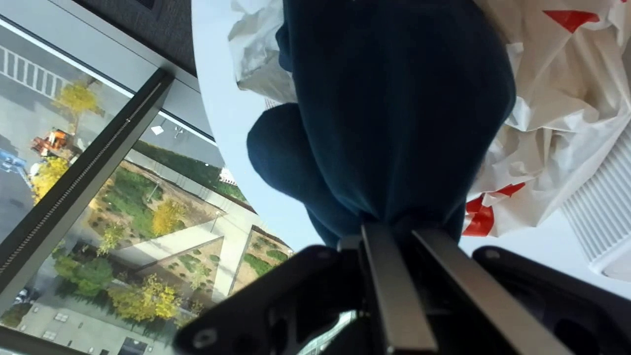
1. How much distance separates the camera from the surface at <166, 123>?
approx. 1.489 m
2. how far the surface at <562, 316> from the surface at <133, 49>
approx. 1.430 m
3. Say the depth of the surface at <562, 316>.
approx. 0.101 m
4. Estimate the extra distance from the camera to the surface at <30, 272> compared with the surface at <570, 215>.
approx. 0.430 m
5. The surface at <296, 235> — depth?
approx. 0.633 m
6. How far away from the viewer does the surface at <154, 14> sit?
approx. 1.159 m
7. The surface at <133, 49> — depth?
approx. 1.248 m
